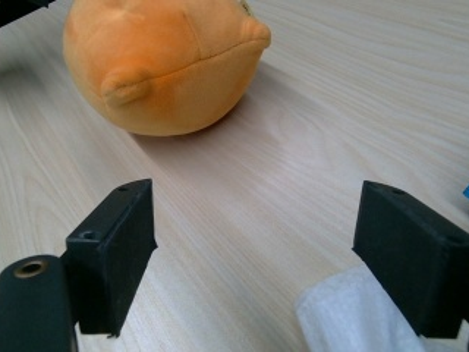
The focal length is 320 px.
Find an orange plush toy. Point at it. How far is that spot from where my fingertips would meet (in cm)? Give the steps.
Where the fingertips would meet: pixel (248, 200), depth ≈ 11.2 cm
Orange plush toy: pixel (163, 55), depth ≈ 17.6 cm
Forward = object depth - fingertip depth = 17.6 - 11.2 = 6.4 cm
Right of the fingertips ≈ -4.2 cm
Down from the fingertips ≈ -7.6 cm
Straight-line distance = sqrt(forward^2 + right^2 + down^2) = sqrt(6.4^2 + (-4.2)^2 + (-7.6)^2) = 10.8 cm
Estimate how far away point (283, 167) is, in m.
0.21
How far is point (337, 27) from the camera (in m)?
0.30
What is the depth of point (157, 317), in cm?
16.7
